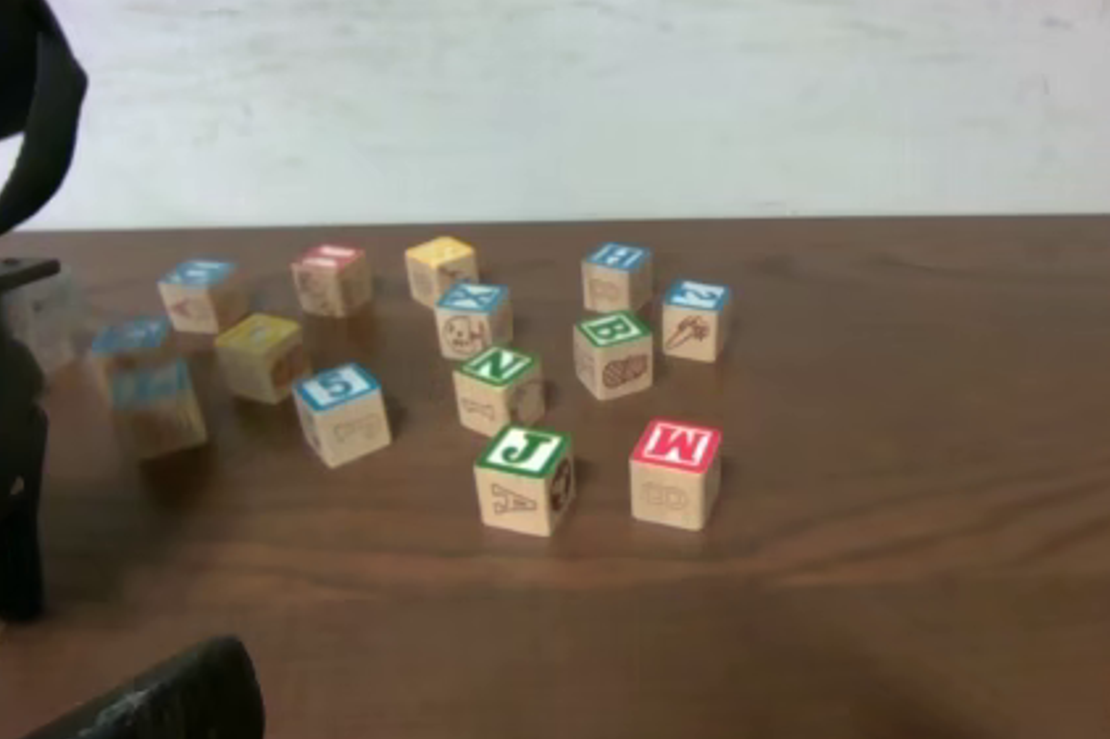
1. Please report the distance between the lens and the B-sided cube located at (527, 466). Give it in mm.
327 mm.
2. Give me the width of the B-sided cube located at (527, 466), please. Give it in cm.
4.1 cm.
